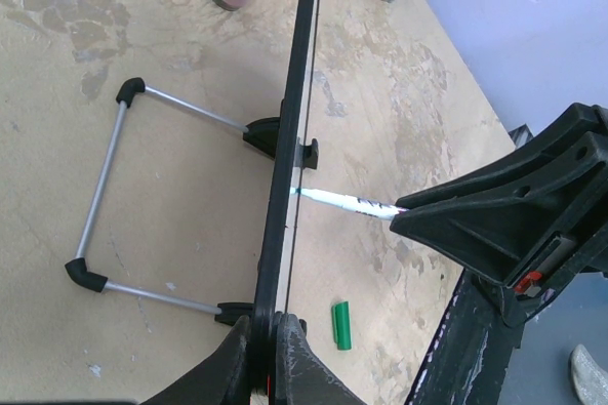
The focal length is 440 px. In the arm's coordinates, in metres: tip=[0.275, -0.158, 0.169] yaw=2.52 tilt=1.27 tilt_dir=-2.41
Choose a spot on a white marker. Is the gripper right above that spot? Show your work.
White marker: pixel (361, 205)
Going straight down, the gripper lands at: (131, 367)
Gap right in the image ≈ 0.109 m
Gap up in the image ≈ 0.103 m
Image right, in the arm's axes = (cos(yaw), sin(yaw)) = (cos(2.52), sin(2.52)) = (-0.813, 0.582)
Image up, in the arm's axes = (-sin(yaw), cos(yaw)) = (-0.582, -0.813)
Move = gap right * image right + gap up * image up = 0.109 * (-0.813, 0.582) + 0.103 * (-0.582, -0.813) = (-0.149, -0.020) m
New position = tip + move = (0.275, -0.158) + (-0.149, -0.020) = (0.126, -0.178) m
Distance to move = sqrt((-0.149)^2 + (-0.020)^2) = 0.150 m
Lined up (within 0.02 m)? 0.150 >= 0.02, so no
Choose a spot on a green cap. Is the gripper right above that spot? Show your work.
Green cap: pixel (339, 308)
Going straight down, the gripper lands at: (131, 367)
Gap right in the image ≈ 0.171 m
Gap up in the image ≈ 0.061 m
Image right, in the arm's axes = (cos(yaw), sin(yaw)) = (cos(2.52), sin(2.52)) = (-0.813, 0.582)
Image up, in the arm's axes = (-sin(yaw), cos(yaw)) = (-0.582, -0.813)
Move = gap right * image right + gap up * image up = 0.171 * (-0.813, 0.582) + 0.061 * (-0.582, -0.813) = (-0.175, 0.050) m
New position = tip + move = (0.275, -0.158) + (-0.175, 0.050) = (0.100, -0.108) m
Distance to move = sqrt((-0.175)^2 + 0.050^2) = 0.182 m
Lined up (within 0.02 m)? 0.182 >= 0.02, so no
